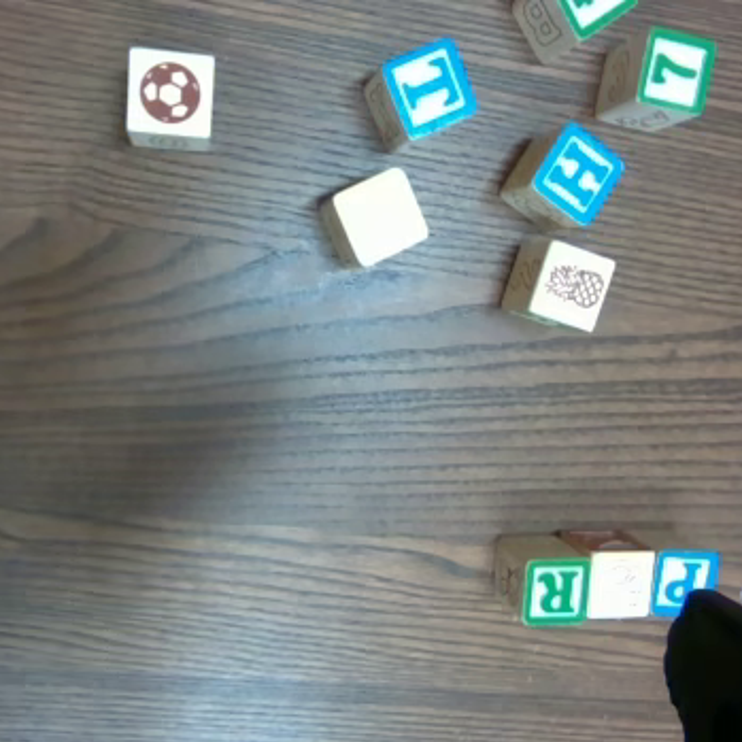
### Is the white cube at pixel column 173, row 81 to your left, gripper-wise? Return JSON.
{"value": true}

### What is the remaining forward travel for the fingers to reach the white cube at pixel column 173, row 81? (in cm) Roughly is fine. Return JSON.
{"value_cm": 20}

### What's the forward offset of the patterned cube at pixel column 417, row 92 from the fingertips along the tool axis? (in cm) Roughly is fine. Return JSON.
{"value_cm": 21}

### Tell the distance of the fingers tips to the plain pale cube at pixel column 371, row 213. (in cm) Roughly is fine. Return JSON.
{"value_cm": 20}

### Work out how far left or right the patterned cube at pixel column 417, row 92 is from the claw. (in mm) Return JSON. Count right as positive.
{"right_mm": 45}

